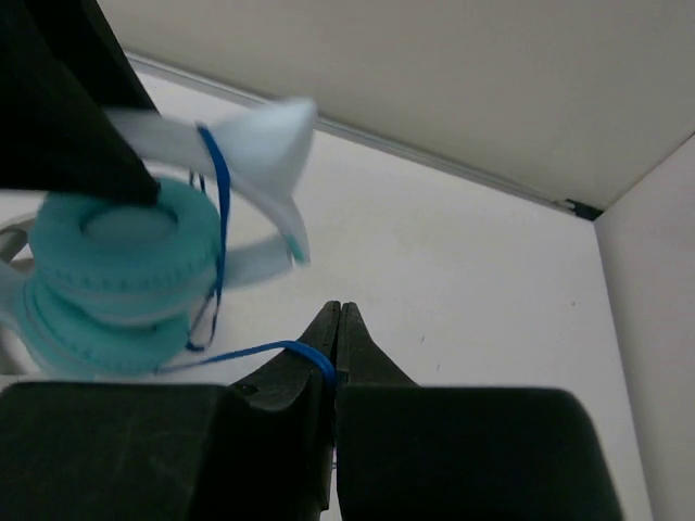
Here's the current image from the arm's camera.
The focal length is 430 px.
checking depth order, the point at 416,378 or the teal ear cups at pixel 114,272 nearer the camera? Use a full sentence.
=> Of the two, the point at 416,378 and the teal ear cups at pixel 114,272, the one nearest the camera is the teal ear cups at pixel 114,272.
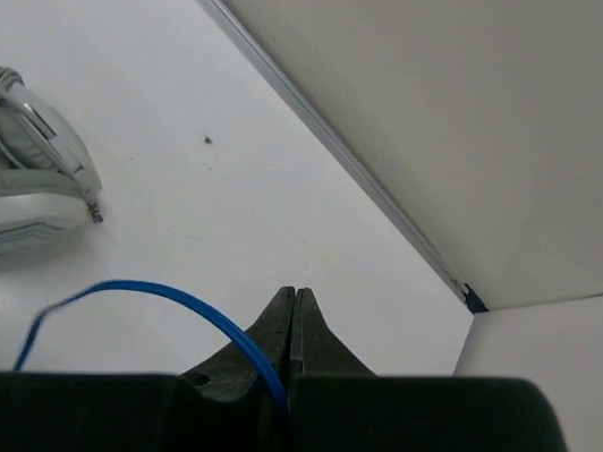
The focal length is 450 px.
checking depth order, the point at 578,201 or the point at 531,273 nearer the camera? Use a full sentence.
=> Of the two, the point at 578,201 and the point at 531,273, the one nearest the camera is the point at 578,201.
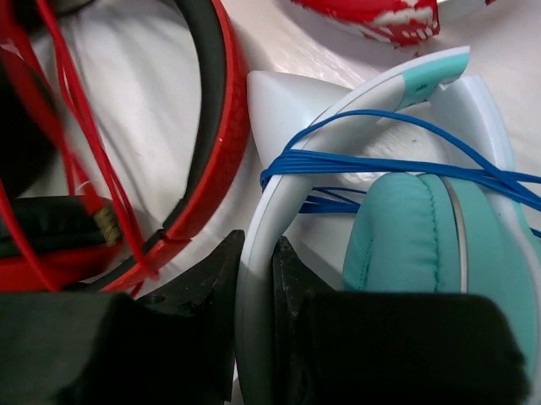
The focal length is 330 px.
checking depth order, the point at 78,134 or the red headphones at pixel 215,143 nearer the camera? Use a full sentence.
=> Of the two, the point at 78,134 and the red headphones at pixel 215,143, the one nearest the camera is the red headphones at pixel 215,143.
